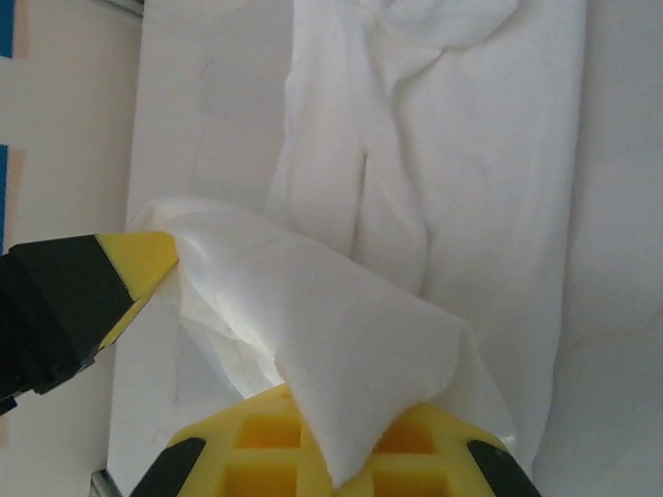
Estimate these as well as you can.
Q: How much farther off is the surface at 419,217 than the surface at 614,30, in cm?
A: From the viewpoint, the surface at 419,217 is farther than the surface at 614,30 by approximately 6.4cm.
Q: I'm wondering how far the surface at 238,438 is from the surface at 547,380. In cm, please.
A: As the crow flies, the surface at 547,380 to the surface at 238,438 is 16.3cm.
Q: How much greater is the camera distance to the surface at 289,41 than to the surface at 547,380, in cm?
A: Seen from the camera, the surface at 289,41 lies further off than the surface at 547,380 by about 13.6cm.
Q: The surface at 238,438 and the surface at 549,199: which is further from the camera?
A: Of the pair the surface at 238,438 and the surface at 549,199, the one farther out is the surface at 549,199.
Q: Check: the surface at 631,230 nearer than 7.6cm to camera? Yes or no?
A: no
